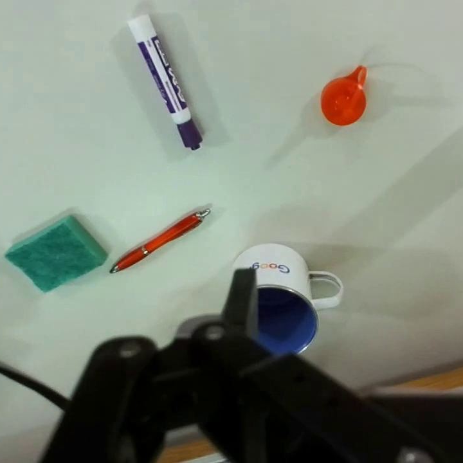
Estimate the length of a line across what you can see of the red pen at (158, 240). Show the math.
Actual size ~ 13.0 cm
Edge pixels: (110, 270), (210, 210)
Size in the image = sqrt((210 - 110)**2 + (270 - 210)**2) = 117 px
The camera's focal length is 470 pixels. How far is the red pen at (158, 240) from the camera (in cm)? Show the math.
Depth = focal length * actual size / size in the image = 470 * 13.0 / 117 = 52.2 cm
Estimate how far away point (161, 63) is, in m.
0.400
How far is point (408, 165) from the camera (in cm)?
47.1
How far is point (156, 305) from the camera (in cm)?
55.1
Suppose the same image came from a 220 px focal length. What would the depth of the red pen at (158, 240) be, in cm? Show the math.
Depth = focal length * actual size / size in the image = 220 * 13.0 / 117 = 24.4 cm
